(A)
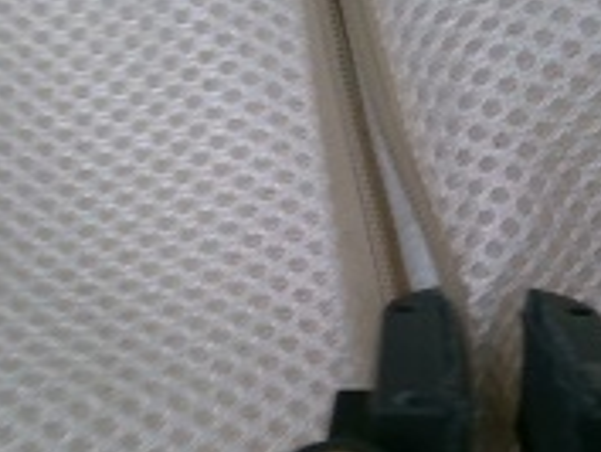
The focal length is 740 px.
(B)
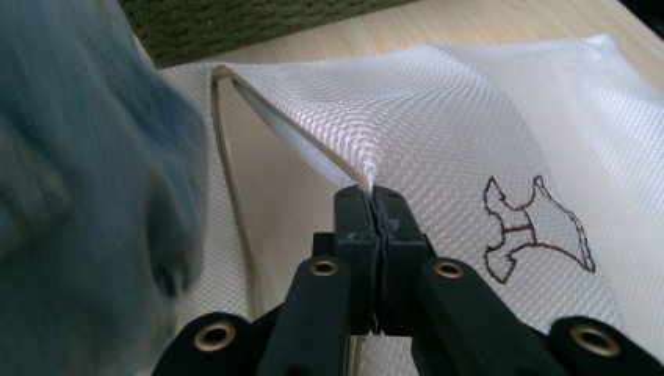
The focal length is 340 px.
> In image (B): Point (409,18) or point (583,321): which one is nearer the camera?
point (583,321)
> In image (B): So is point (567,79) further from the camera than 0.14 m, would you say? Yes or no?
yes
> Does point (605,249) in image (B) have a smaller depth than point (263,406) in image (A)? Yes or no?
no
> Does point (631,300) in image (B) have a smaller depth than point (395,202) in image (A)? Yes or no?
no
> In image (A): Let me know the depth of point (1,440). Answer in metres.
0.108 m
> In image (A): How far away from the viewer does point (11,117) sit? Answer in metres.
0.140 m
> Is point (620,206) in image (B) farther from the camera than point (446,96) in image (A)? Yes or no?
yes
